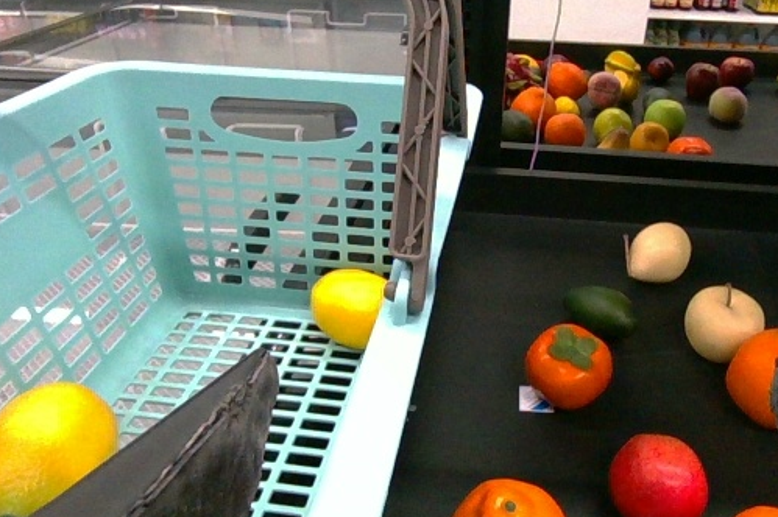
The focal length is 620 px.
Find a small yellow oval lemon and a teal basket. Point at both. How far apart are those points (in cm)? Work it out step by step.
Small yellow oval lemon: at (346, 296), depth ≈ 44.3 cm
Teal basket: at (155, 239), depth ≈ 47.6 cm
Offset in the image plane ≈ 16.0 cm
Depth offset = 47.6 - 44.3 = 3.3 cm
Distance = √(offset in the image plane² + depth offset²) = √(16.0² + 3.3²) = 16.3 cm
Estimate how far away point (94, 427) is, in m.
0.330
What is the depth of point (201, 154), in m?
0.460
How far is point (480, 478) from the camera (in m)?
0.554
